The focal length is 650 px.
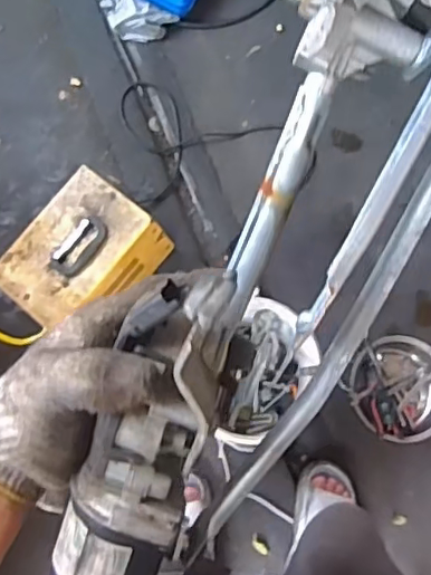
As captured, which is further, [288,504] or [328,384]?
[288,504]

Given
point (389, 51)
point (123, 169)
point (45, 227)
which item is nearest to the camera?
point (389, 51)

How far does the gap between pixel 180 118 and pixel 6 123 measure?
1.468ft

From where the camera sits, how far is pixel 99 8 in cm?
163.9

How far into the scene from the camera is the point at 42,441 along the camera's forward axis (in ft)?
1.130

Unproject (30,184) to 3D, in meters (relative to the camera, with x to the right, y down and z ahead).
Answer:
(-0.463, -0.259, 1.617)

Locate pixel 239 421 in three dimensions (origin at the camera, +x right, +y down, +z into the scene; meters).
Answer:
(0.051, 0.285, 1.414)

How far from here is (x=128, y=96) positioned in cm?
162.5

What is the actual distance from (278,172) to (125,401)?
143 mm

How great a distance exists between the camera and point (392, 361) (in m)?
1.494

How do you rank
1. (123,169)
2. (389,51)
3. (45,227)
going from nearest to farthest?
(389,51), (45,227), (123,169)

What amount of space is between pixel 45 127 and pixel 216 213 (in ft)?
1.611

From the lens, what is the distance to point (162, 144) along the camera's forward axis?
5.255 feet

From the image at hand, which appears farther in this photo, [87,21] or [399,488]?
[87,21]

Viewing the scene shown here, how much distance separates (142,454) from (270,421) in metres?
1.132

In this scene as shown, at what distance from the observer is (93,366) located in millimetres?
317

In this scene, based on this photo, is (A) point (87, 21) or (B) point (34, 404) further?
(A) point (87, 21)

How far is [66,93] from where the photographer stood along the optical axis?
1.646m

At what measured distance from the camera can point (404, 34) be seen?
1.079 feet

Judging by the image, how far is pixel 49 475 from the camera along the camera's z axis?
0.370m

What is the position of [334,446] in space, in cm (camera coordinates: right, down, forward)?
(25.3, 33.6, 141.1)

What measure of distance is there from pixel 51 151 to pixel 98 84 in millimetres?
211

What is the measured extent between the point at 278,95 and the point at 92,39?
503mm
